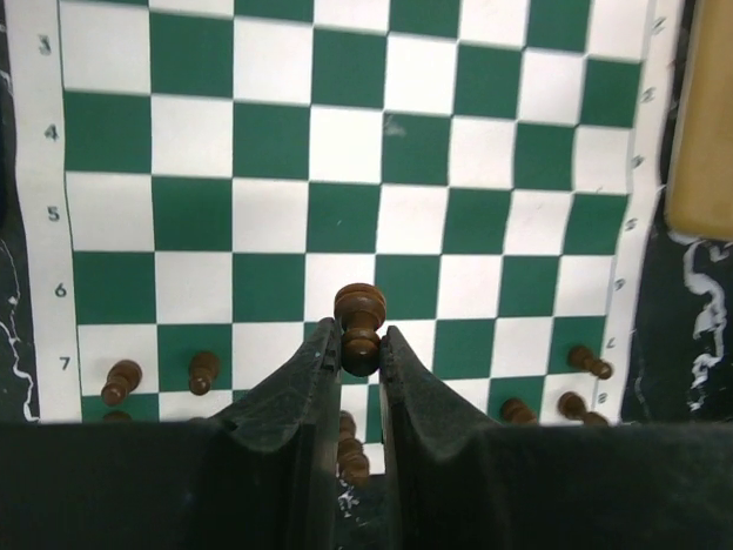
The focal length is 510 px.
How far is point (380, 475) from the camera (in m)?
0.300
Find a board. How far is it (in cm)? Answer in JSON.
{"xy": [291, 141], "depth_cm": 24.9}
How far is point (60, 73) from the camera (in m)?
0.223
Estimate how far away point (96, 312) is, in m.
0.246
